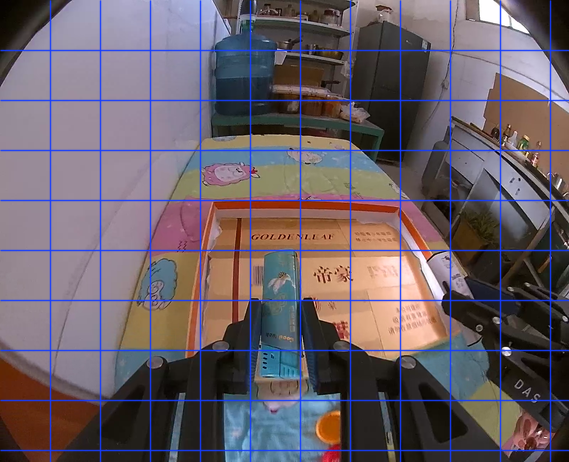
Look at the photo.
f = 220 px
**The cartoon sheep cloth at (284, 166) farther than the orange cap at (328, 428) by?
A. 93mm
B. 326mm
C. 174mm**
B

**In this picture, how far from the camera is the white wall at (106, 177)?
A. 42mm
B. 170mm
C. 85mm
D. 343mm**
B

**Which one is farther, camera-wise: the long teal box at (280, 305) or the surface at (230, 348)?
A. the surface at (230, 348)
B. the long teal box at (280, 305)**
B

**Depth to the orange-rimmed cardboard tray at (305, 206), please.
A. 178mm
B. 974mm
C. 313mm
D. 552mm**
C

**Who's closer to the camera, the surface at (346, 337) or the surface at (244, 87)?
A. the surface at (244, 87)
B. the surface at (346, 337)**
B

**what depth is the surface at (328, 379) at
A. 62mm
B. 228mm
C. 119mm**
A

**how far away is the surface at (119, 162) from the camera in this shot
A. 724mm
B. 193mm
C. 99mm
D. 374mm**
B

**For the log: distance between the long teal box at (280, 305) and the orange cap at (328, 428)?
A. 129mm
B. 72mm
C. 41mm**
A

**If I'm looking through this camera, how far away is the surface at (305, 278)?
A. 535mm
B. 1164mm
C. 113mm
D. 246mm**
D

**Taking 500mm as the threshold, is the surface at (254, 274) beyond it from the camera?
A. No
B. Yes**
A

